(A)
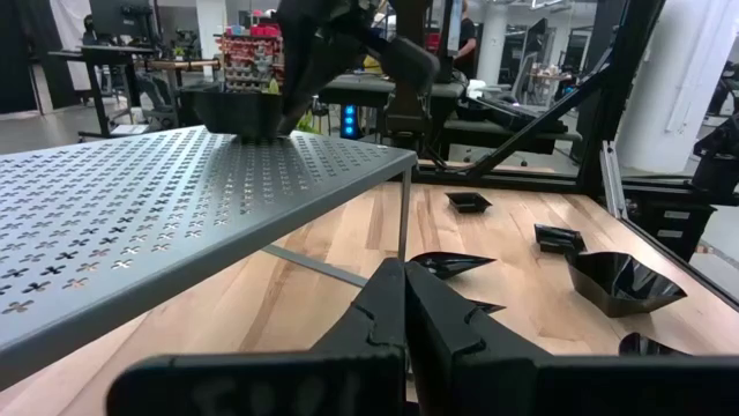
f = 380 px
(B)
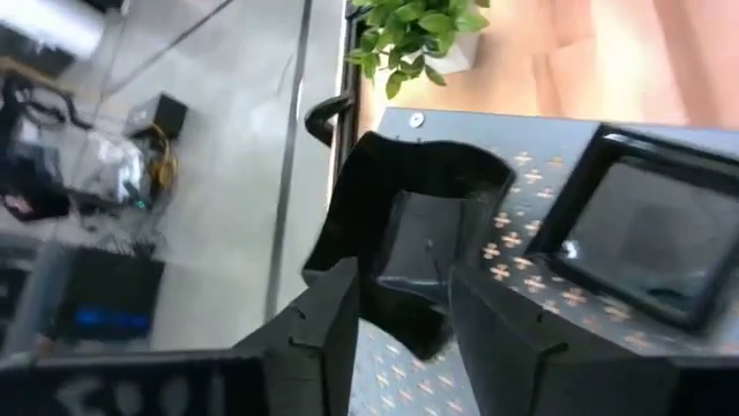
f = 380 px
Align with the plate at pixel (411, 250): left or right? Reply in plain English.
Going by the photo, right.
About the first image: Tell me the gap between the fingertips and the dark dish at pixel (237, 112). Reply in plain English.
Approximately 27.7 cm.
